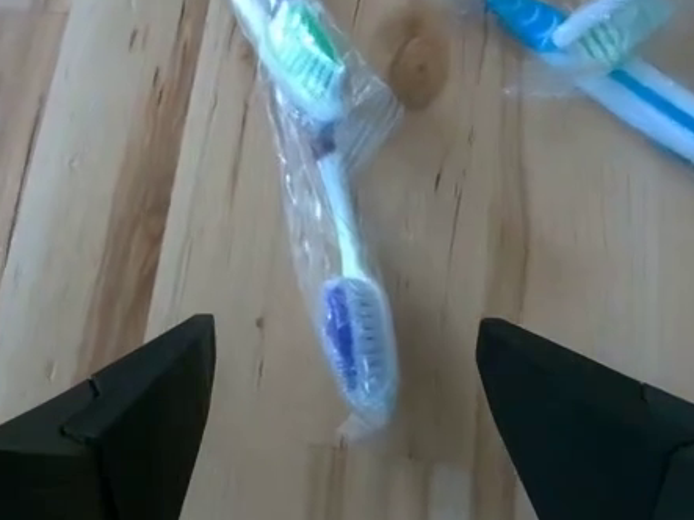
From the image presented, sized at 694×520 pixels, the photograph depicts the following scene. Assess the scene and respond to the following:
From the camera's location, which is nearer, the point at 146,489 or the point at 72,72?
the point at 146,489

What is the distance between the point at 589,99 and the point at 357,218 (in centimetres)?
7.1

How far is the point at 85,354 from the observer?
0.412 ft

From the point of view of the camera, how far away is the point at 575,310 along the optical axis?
0.132m

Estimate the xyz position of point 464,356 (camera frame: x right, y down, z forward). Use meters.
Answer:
(0.029, 0.024, 0.129)

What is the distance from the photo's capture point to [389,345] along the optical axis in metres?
0.116

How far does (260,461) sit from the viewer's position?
121mm

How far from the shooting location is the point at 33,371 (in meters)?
0.124

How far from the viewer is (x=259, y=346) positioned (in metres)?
0.128

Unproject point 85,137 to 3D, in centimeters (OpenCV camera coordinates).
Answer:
(-7.5, -3.6, 13.9)

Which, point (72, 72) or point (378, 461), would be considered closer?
point (378, 461)

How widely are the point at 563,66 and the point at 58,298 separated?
146 millimetres

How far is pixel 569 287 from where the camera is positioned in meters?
0.134

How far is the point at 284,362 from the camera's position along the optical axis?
0.127m

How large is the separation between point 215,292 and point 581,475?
9.0cm

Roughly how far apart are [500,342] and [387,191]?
0.185ft

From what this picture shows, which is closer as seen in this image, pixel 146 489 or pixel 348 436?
pixel 146 489

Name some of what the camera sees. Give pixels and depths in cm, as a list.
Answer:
- wooden table [47,210]: 13.4 cm
